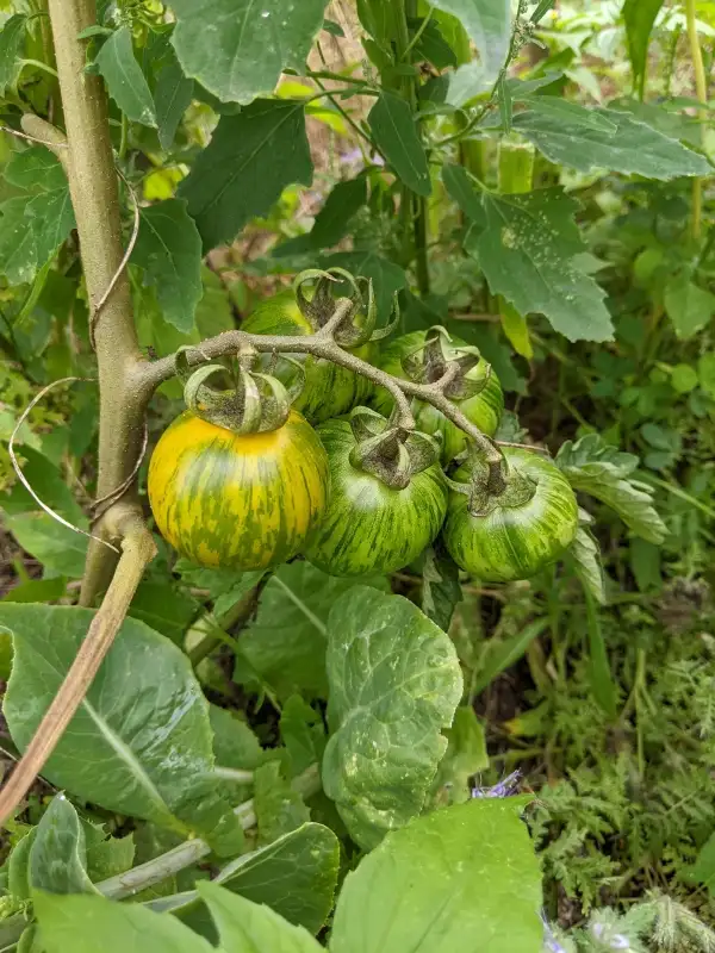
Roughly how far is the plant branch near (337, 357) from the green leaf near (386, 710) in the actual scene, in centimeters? I'd say 12.4 centimeters.
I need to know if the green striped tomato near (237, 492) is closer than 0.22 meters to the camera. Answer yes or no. no
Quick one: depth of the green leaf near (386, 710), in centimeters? Depth: 39.9 centimeters.
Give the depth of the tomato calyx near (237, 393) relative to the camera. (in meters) It's roughly 0.348 meters from the lens.
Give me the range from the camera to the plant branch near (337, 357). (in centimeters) Somewhere near 35.8 centimeters.
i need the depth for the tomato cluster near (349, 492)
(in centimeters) Its depth is about 38.1 centimeters.
